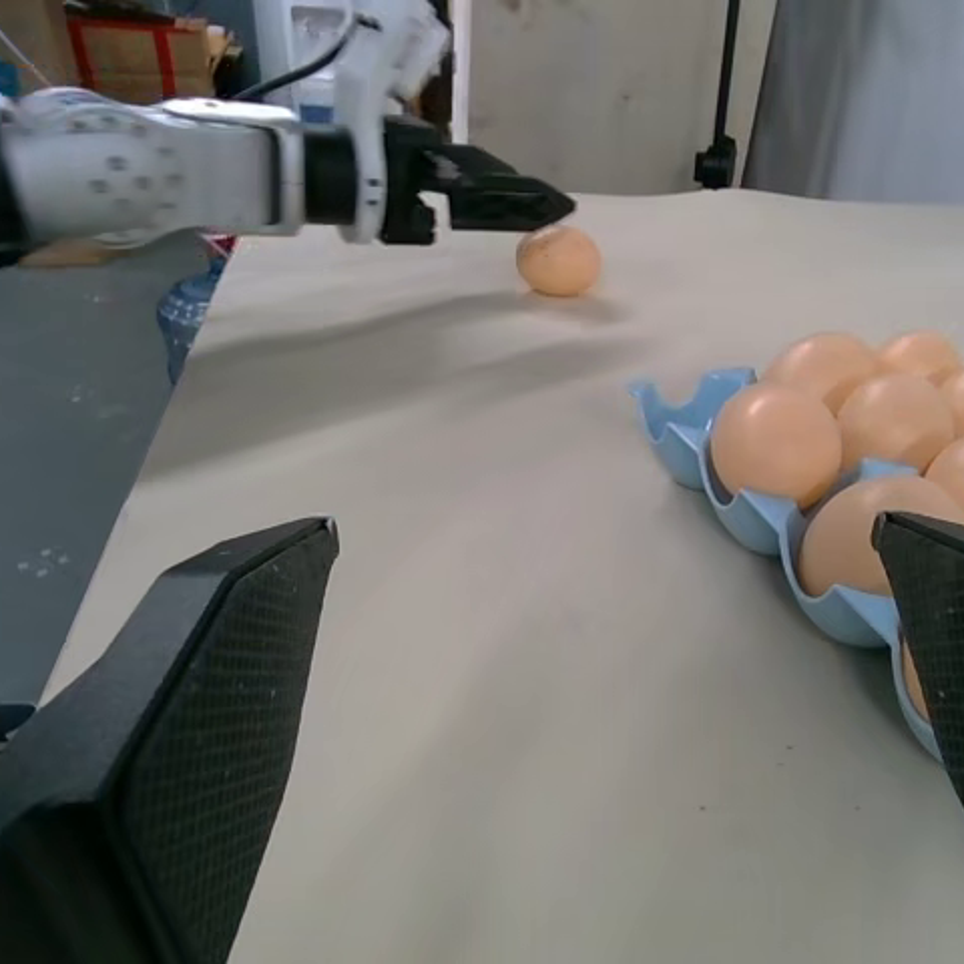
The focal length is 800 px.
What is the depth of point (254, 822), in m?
0.074
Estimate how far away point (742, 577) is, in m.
0.265
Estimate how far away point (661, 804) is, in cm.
18.7
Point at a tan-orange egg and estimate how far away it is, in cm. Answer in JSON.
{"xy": [774, 436], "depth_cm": 24.9}
